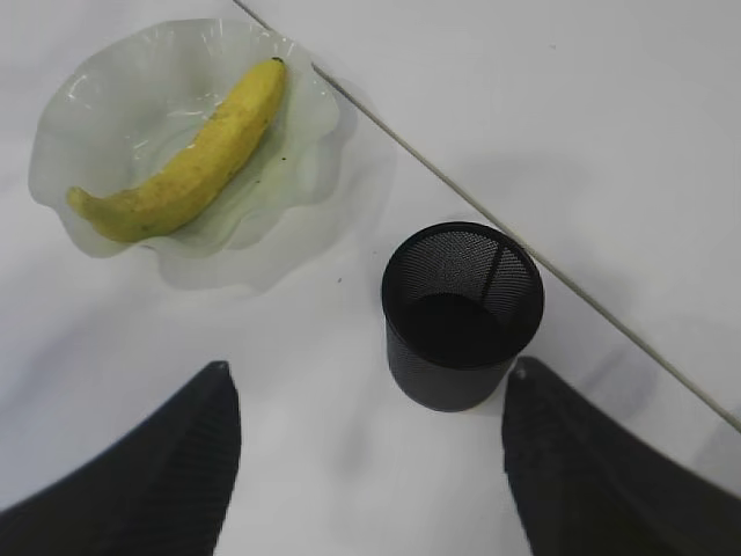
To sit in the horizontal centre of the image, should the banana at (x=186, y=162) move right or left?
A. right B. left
A
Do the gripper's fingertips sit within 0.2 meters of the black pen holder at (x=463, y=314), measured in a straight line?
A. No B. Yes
A
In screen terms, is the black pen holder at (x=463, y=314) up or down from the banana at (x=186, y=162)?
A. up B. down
B
